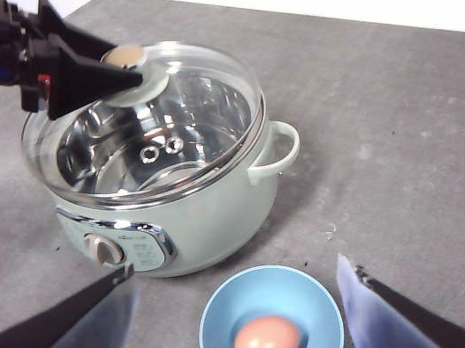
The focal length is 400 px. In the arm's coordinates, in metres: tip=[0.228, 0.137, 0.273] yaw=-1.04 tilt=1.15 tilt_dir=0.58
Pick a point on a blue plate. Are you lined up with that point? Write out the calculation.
Blue plate: at (317, 325)
Spot straight below the gripper: below the picture
Offset right in the picture: about 0.049 m
Offset up in the picture: about 0.094 m
Picture right, in the arm's axes = (cos(yaw), sin(yaw)) = (cos(-1.04), sin(-1.04)) = (0.506, -0.862)
Picture up, in the arm's axes = (-sin(yaw), cos(yaw)) = (0.862, 0.506)
Move = offset right * picture right + offset up * picture up = 0.049 * (0.506, -0.862) + 0.094 * (0.862, 0.506) = (0.106, 0.005) m
Goal = tip + move = (0.228, 0.137) + (0.106, 0.005) = (0.334, 0.142) m
Length of the move = sqrt(0.106^2 + 0.005^2) = 0.106 m
Lined up (within 0.02 m)? 0.106 >= 0.02, so no
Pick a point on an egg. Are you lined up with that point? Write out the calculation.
Egg: at (266, 342)
Spot straight below the gripper: below the picture
Offset right in the picture: about 0.003 m
Offset up in the picture: about 0.074 m
Picture right, in the arm's axes = (cos(yaw), sin(yaw)) = (cos(-1.04), sin(-1.04)) = (0.506, -0.862)
Picture up, in the arm's axes = (-sin(yaw), cos(yaw)) = (0.862, 0.506)
Move = offset right * picture right + offset up * picture up = 0.003 * (0.506, -0.862) + 0.074 * (0.862, 0.506) = (0.065, 0.035) m
Goal = tip + move = (0.228, 0.137) + (0.065, 0.035) = (0.293, 0.172) m
Length of the move = sqrt(0.065^2 + 0.035^2) = 0.074 m
Lined up (within 0.02 m)? 0.074 >= 0.02, so no
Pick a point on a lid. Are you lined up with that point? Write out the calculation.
Lid: at (189, 102)
Spot straight below the gripper: below the picture
Offset right in the picture: about -0.075 m
Offset up in the picture: about 0.332 m
Picture right, in the arm's axes = (cos(yaw), sin(yaw)) = (cos(-1.04), sin(-1.04)) = (0.506, -0.862)
Picture up, in the arm's axes = (-sin(yaw), cos(yaw)) = (0.862, 0.506)
Move = offset right * picture right + offset up * picture up = -0.075 * (0.506, -0.862) + 0.332 * (0.862, 0.506) = (0.248, 0.233) m
Goal = tip + move = (0.228, 0.137) + (0.248, 0.233) = (0.476, 0.370) m
Length of the move = sqrt(0.248^2 + 0.233^2) = 0.340 m
Lined up (within 0.02 m)? 0.340 >= 0.02, so no
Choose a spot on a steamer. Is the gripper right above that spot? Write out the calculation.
Steamer: at (216, 215)
Spot straight below the gripper: below the picture
Offset right in the picture: about -0.037 m
Offset up in the picture: about 0.167 m
Picture right, in the arm's axes = (cos(yaw), sin(yaw)) = (cos(-1.04), sin(-1.04)) = (0.506, -0.862)
Picture up, in the arm's axes = (-sin(yaw), cos(yaw)) = (0.862, 0.506)
Move = offset right * picture right + offset up * picture up = -0.037 * (0.506, -0.862) + 0.167 * (0.862, 0.506) = (0.125, 0.116) m
Goal = tip + move = (0.228, 0.137) + (0.125, 0.116) = (0.353, 0.253) m
Length of the move = sqrt(0.125^2 + 0.116^2) = 0.171 m
Lined up (within 0.02 m)? 0.171 >= 0.02, so no
